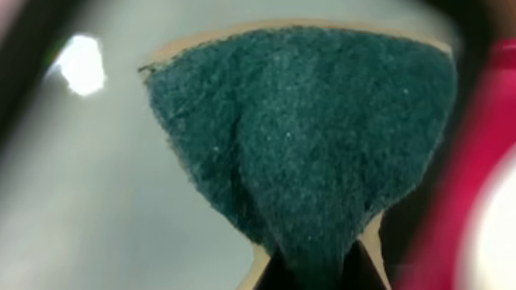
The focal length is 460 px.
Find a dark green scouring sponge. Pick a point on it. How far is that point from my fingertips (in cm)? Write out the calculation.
Where the fingertips would meet: pixel (318, 265), depth ≈ 9.5 cm
Dark green scouring sponge: pixel (301, 109), depth ≈ 7.9 cm
Forward = object depth - fingertip depth = 7.9 - 9.5 = -1.6 cm
Right of the fingertips ≈ -0.3 cm
Down from the fingertips ≈ -3.3 cm
Straight-line distance = √(forward² + right² + down²) = √((-1.6)² + (-0.3)² + (-3.3)²) = 3.7 cm
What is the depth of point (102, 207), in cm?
21.1
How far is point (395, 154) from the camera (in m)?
0.08
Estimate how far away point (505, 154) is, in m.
0.26
